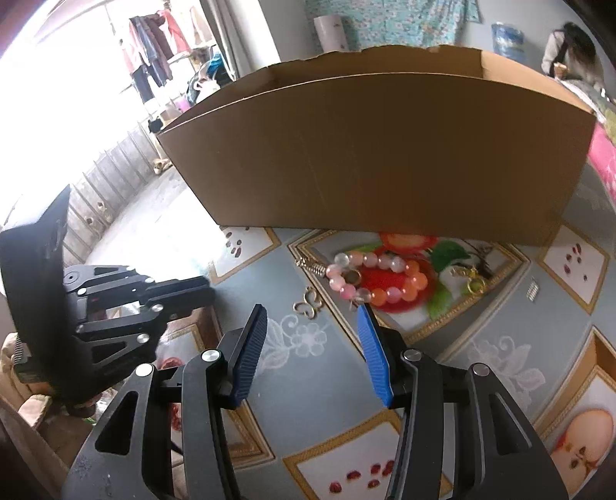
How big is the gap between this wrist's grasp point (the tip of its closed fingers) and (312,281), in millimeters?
29

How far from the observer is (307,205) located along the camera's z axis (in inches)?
6.20

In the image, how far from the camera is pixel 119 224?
4.864 ft

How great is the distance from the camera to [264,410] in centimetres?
10.7

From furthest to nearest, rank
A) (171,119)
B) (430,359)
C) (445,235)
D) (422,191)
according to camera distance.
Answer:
(171,119) → (445,235) → (422,191) → (430,359)

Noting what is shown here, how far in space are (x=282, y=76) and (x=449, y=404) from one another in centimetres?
37.4

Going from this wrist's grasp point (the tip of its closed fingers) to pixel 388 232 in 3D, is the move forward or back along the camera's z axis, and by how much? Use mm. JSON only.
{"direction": "forward", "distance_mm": 27}

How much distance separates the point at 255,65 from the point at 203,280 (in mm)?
1833

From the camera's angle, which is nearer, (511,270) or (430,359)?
(430,359)

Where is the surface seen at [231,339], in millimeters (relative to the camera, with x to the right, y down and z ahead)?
(-34, 35, 85)

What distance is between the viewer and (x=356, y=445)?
0.085 meters

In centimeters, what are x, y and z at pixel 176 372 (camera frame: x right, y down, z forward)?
(-5.1, 4.4, 6.6)

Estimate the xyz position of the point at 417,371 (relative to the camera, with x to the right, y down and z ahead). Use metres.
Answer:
(0.034, 0.040, 0.065)

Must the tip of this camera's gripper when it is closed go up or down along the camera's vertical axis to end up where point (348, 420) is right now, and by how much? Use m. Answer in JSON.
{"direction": "down", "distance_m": 0.047}

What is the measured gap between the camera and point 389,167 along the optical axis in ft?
0.371

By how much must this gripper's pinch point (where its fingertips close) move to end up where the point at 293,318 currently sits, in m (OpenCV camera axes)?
(-0.014, 0.004, 0.010)

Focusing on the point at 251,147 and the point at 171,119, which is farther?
the point at 171,119

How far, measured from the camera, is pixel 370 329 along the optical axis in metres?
0.093

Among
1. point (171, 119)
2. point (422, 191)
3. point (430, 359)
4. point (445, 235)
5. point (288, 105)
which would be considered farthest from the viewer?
point (171, 119)

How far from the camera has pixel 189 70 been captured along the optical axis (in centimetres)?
164.8

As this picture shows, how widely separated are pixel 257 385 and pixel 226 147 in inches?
5.70

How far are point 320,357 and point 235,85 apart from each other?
0.885 feet

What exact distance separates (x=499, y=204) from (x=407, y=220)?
61 millimetres

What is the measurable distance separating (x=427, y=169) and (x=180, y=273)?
21.3cm

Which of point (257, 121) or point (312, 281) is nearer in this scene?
point (257, 121)

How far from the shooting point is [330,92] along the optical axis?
0.282 feet

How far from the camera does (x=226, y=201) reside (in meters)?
0.179
